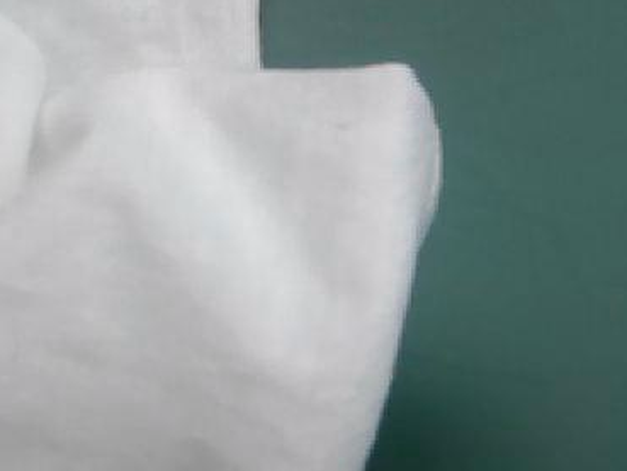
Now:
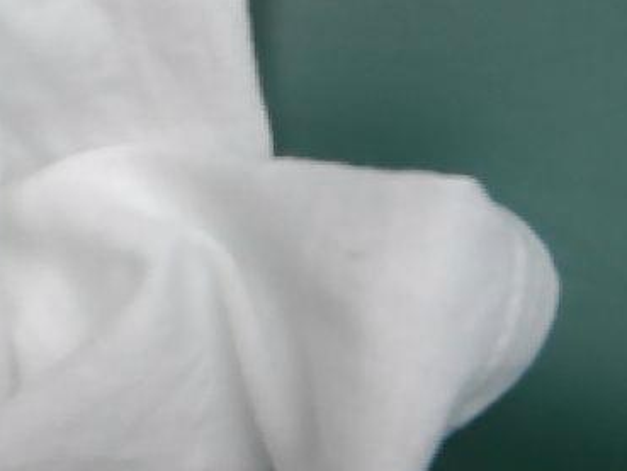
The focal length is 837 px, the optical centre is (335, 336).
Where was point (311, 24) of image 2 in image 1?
[286, 0]
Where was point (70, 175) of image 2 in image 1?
[92, 105]
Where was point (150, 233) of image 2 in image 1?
[156, 152]
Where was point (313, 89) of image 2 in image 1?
[286, 49]
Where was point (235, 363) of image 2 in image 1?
[220, 259]
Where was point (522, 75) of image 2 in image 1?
[439, 48]
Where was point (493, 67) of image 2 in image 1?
[419, 40]
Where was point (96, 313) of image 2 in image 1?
[107, 216]
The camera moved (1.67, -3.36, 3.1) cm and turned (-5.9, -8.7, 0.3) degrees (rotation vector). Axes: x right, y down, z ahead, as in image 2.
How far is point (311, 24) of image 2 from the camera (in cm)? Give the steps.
Match in image 1: (286, 0)
Lens distortion: small
Without the rotation = (286, 0) rotated by (5.9, 8.7, -0.3) degrees = (412, -106)
Shift in y = -106 − 24 = -130 px
Pixels from centre = -106 − 336 = -442 px
Depth = (focal length × move down − pixels from centre × move ahead) ÷ shift = (837 × (-3.36) − (-442) × 3.1) ÷ (-130) = (-2812.32 − (-1370.2)) ÷ (-130) = -1442.12 ÷ (-130) = 11.1 cm
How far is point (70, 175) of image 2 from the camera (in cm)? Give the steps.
Match in image 1: (92, 105)
Lens distortion: small
Without the rotation = (92, 105) rotated by (5.9, 8.7, -0.3) degrees = (218, 19)
Shift in y = 19 − 175 = -156 px
Pixels from centre = 19 − 336 = -317 px
Depth = (focal length × move down − pixels from centre × move ahead) ÷ shift = (837 × (-3.36) − (-317) × 3.1) ÷ (-156) = (-2812.32 − (-982.7)) ÷ (-156) = -1829.62 ÷ (-156) = 11.7 cm
